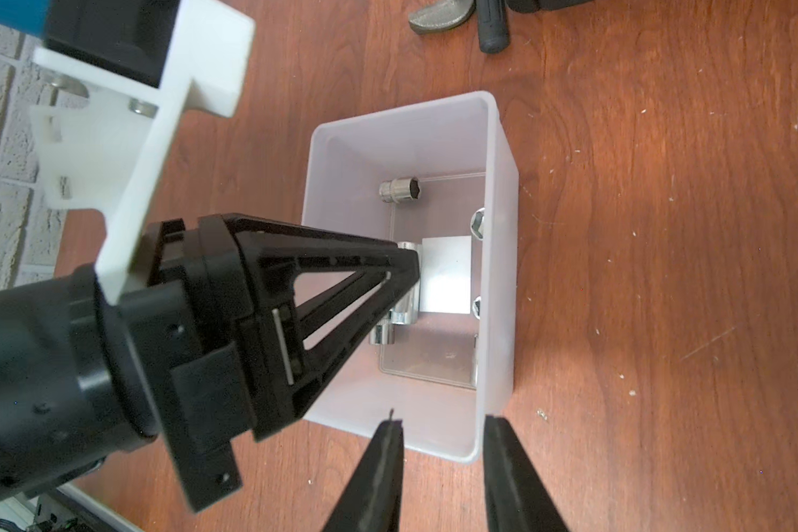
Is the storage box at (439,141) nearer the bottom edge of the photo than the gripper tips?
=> No.
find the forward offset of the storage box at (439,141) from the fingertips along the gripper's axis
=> 14 centimeters from the fingertips.
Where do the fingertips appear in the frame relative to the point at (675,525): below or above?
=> The fingertips appear above the point at (675,525) in the frame.
